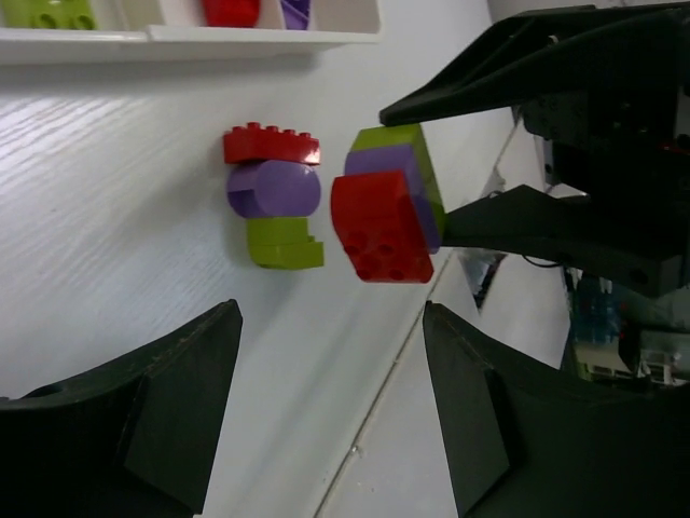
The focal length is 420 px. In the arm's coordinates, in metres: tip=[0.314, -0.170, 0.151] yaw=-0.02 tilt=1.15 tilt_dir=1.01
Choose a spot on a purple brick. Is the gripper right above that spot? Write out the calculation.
Purple brick: pixel (272, 188)
Spot straight below the gripper: (145, 297)
Gap right in the image ≈ 0.070 m
Gap up in the image ≈ 0.070 m
Image right, in the arm's axes = (cos(yaw), sin(yaw)) = (cos(-0.02), sin(-0.02)) = (1.000, -0.020)
Image up, in the arm's axes = (-sin(yaw), cos(yaw)) = (0.020, 1.000)
Move = gap right × image right + gap up × image up = 0.070 × (1.000, -0.020) + 0.070 × (0.020, 1.000) = (0.071, 0.069) m
Goal = tip + move = (0.314, -0.170) + (0.071, 0.069) = (0.385, -0.101) m
Distance to move = √(0.071² + 0.069²) = 0.099 m
Lined up (within 0.02 m)? 0.099 ≥ 0.02, so no
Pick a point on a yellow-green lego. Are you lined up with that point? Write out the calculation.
Yellow-green lego: pixel (303, 256)
Spot straight below the gripper: (145, 297)
Gap right in the image ≈ 0.100 m
Gap up in the image ≈ 0.026 m
Image right, in the arm's axes = (cos(yaw), sin(yaw)) = (cos(-0.02), sin(-0.02)) = (1.000, -0.020)
Image up, in the arm's axes = (-sin(yaw), cos(yaw)) = (0.020, 1.000)
Move = gap right × image right + gap up × image up = 0.100 × (1.000, -0.020) + 0.026 × (0.020, 1.000) = (0.101, 0.024) m
Goal = tip + move = (0.314, -0.170) + (0.101, 0.024) = (0.415, -0.146) m
Distance to move = √(0.101² + 0.024²) = 0.104 m
Lined up (within 0.02 m)? 0.104 ≥ 0.02, so no
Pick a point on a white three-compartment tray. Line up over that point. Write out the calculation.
White three-compartment tray: pixel (341, 22)
Spot straight below the gripper: (145, 297)
Gap right in the image ≈ 0.137 m
Gap up in the image ≈ 0.214 m
Image right, in the arm's axes = (cos(yaw), sin(yaw)) = (cos(-0.02), sin(-0.02)) = (1.000, -0.020)
Image up, in the arm's axes = (-sin(yaw), cos(yaw)) = (0.020, 1.000)
Move = gap right × image right + gap up × image up = 0.137 × (1.000, -0.020) + 0.214 × (0.020, 1.000) = (0.141, 0.211) m
Goal = tip + move = (0.314, -0.170) + (0.141, 0.211) = (0.455, 0.041) m
Distance to move = √(0.141² + 0.211²) = 0.254 m
Lined up to begin with (within 0.02 m)? 0.254 ≥ 0.02, so no
